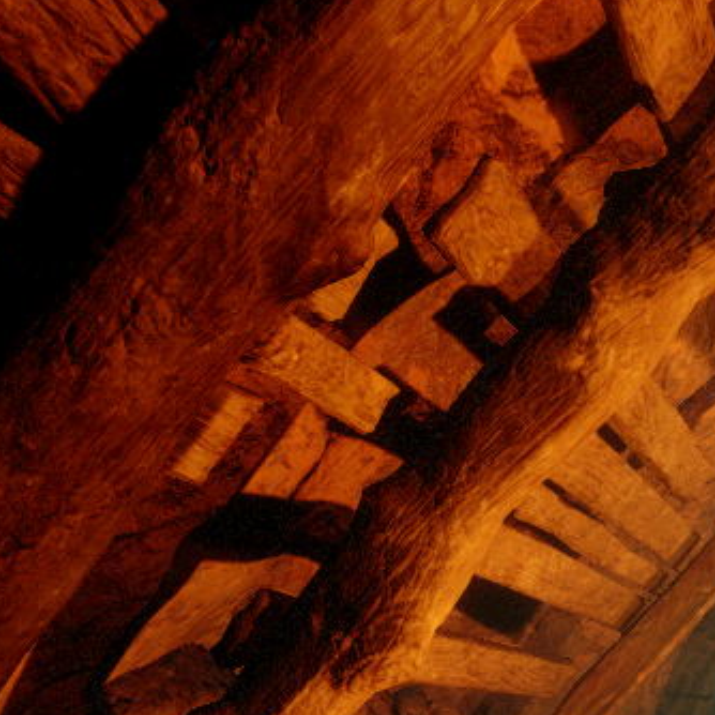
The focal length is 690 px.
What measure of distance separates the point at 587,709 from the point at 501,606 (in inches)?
31.8

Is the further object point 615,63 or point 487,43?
point 615,63

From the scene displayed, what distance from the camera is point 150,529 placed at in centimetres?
232

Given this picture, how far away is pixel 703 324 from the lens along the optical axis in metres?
3.35

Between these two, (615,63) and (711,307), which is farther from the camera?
(711,307)

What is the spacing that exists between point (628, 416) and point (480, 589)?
7.02 ft

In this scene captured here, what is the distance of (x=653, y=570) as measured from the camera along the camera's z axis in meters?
3.87

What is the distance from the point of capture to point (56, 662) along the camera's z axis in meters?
2.31

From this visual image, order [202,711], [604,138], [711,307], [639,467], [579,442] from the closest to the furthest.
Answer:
[579,442] → [202,711] → [604,138] → [711,307] → [639,467]

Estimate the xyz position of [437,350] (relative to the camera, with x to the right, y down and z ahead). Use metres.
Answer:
(0.33, -0.03, 2.76)

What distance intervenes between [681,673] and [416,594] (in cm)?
566

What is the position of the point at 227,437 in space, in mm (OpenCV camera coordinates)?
(-299, 184, 1593)

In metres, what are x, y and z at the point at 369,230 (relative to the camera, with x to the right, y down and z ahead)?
(0.02, -0.21, 1.12)

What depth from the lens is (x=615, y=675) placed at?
3.84m

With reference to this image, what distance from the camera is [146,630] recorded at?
8.70 ft

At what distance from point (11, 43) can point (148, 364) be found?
1.64ft

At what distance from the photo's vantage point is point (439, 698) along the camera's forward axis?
463cm

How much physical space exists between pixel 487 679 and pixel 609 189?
93.5 inches

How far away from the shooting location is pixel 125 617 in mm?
2482

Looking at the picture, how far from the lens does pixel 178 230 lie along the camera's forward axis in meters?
1.01

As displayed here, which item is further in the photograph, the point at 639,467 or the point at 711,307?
the point at 639,467

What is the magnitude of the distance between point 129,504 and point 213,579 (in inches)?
67.0

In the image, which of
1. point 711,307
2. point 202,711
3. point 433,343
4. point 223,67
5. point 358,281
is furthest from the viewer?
point 711,307
